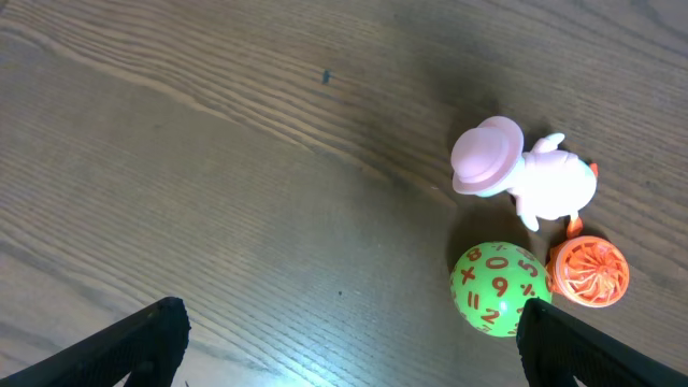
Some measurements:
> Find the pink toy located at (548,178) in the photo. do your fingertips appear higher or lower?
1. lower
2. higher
1
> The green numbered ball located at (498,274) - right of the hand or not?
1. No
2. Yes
2
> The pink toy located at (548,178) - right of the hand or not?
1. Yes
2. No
1
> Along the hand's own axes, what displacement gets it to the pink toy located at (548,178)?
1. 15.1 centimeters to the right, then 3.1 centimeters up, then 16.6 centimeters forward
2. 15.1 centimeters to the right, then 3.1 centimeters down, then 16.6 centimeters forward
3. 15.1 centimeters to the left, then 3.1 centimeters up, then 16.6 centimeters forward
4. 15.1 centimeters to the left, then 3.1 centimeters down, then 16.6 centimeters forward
2
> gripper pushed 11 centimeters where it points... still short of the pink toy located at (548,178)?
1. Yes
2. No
1
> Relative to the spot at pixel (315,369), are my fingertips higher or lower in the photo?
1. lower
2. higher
2
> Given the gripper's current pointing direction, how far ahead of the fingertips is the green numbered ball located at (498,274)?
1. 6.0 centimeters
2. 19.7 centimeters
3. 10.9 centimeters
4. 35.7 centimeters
3
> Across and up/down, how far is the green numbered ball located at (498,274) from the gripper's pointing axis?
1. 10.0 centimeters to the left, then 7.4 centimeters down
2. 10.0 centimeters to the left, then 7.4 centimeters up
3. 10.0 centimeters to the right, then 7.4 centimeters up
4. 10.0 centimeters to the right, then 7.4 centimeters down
4
